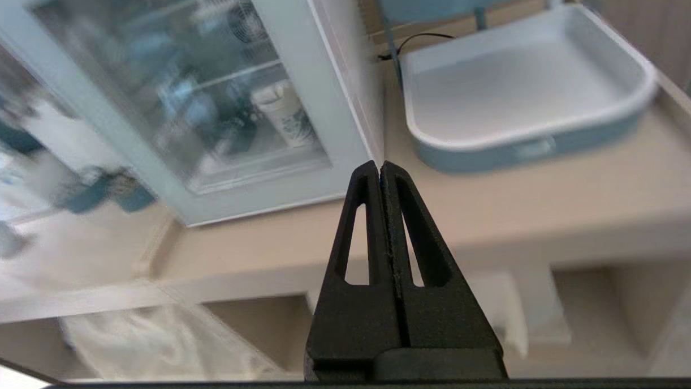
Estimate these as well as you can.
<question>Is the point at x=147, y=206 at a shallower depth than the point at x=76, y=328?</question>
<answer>yes</answer>
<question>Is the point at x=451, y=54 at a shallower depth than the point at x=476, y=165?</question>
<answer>no</answer>
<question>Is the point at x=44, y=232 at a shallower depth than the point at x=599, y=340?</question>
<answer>no</answer>
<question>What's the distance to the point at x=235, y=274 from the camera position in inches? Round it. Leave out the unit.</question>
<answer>23</answer>
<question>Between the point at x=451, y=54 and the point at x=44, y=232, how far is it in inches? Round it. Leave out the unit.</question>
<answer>42</answer>
